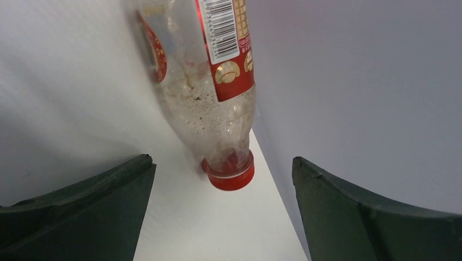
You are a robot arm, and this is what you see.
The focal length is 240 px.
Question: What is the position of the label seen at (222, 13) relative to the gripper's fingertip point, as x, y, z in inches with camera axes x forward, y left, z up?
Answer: (-1.6, -0.1, 2.9)

